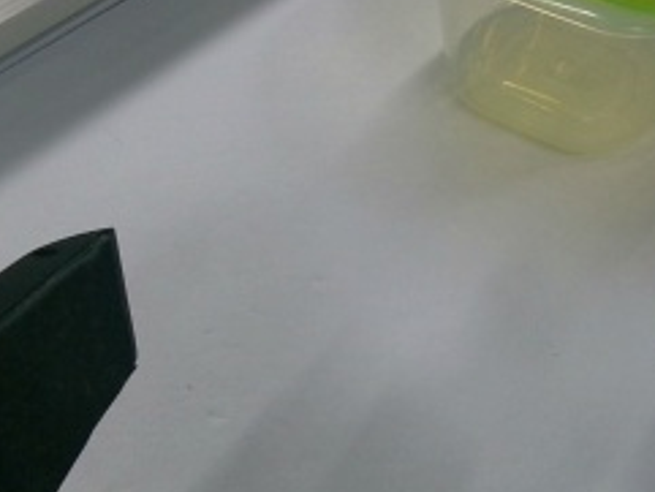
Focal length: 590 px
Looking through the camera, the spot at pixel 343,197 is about 17.0 centimetres away.
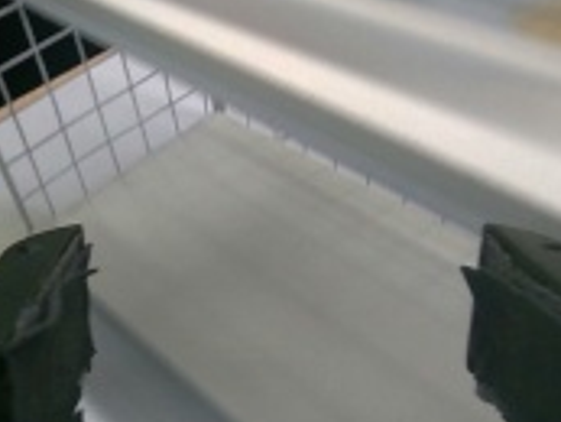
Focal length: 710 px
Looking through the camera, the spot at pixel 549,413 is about 8.5 centimetres away.
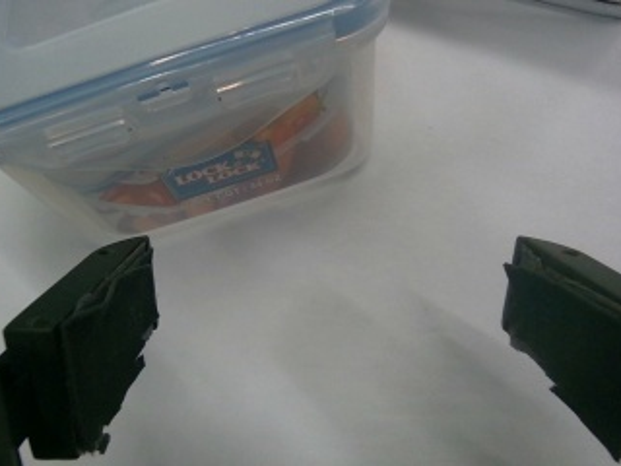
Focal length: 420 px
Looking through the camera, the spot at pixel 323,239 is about 15.0 centimetres away.
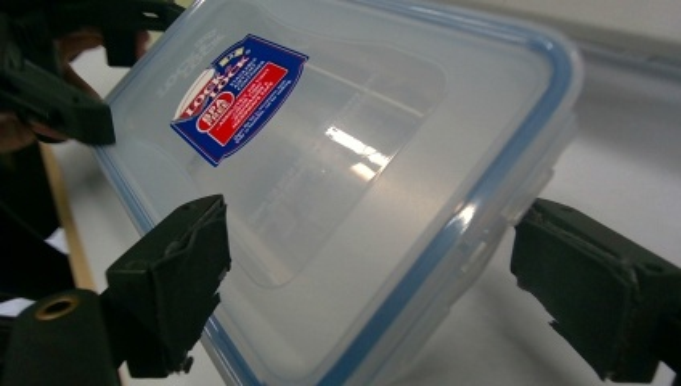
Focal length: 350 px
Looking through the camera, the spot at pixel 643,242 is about 12.6 centimetres away.
